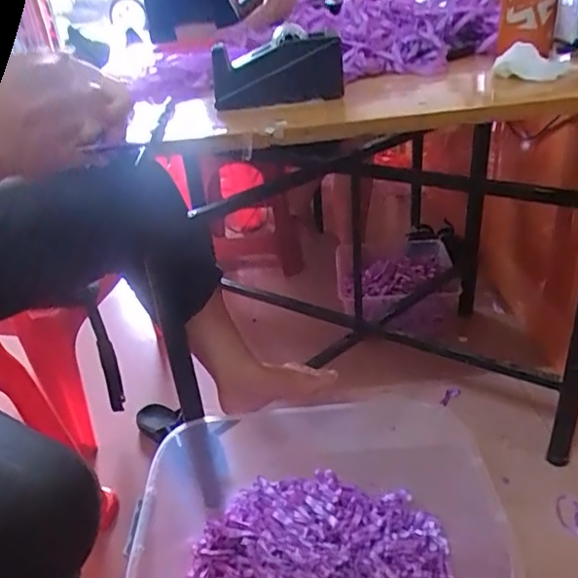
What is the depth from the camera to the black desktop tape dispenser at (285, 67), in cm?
65.0
